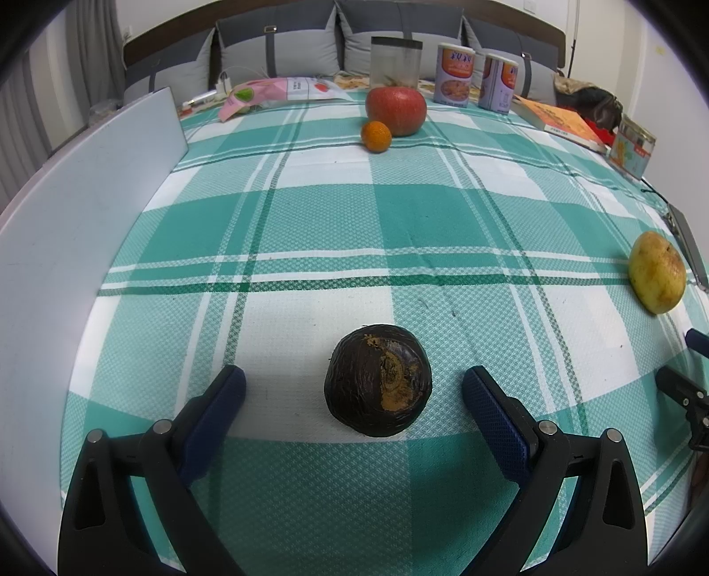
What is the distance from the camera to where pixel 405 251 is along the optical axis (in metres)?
0.157

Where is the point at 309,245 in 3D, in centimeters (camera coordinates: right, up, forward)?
(-2.5, 2.8, 16.2)

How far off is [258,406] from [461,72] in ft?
1.688

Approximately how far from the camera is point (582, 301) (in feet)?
0.433

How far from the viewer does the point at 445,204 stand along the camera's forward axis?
0.608 feet

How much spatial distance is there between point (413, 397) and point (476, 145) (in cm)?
29.7

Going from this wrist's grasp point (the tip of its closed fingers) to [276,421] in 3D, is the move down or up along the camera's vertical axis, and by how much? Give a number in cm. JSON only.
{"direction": "down", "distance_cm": 1.9}

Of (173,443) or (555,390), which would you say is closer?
(173,443)

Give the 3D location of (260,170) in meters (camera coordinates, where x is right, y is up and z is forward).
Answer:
(-0.083, 0.112, 0.224)

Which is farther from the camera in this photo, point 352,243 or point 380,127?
point 380,127

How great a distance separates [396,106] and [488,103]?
0.303 meters

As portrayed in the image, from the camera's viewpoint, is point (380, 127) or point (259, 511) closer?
point (259, 511)

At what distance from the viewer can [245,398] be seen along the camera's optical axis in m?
0.108

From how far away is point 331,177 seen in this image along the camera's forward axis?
0.209 meters

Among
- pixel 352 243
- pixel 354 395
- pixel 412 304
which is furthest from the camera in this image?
pixel 352 243

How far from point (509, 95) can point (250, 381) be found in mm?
579

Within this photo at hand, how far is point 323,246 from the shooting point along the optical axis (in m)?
0.161

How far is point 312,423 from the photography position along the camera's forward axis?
0.102 metres

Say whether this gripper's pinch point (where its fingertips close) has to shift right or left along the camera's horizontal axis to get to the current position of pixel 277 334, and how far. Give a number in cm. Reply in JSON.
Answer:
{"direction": "left", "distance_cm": 3.5}

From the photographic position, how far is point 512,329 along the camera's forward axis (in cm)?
12.3

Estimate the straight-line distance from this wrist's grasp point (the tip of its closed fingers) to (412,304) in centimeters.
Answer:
4.3

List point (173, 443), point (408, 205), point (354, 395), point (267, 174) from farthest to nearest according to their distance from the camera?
point (267, 174) → point (408, 205) → point (354, 395) → point (173, 443)

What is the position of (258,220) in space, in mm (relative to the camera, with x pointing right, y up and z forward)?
(-65, 51, 180)

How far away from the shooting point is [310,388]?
0.111 meters

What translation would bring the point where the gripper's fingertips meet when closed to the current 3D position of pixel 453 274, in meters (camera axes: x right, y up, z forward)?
(0.058, 0.045, 0.015)

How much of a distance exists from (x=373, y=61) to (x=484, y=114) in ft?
0.685

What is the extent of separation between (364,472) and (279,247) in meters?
0.130
